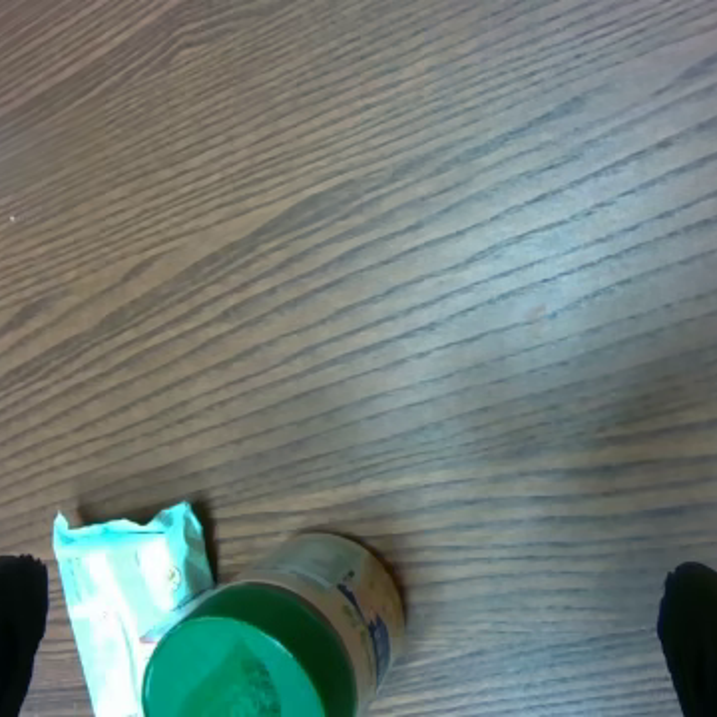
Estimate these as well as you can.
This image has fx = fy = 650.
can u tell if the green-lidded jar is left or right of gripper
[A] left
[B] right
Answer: [A]
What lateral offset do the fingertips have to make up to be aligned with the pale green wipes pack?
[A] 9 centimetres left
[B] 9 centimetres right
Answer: [A]
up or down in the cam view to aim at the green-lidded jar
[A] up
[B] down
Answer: [B]
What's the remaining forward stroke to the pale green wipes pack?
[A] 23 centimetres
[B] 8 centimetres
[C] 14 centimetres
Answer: [C]
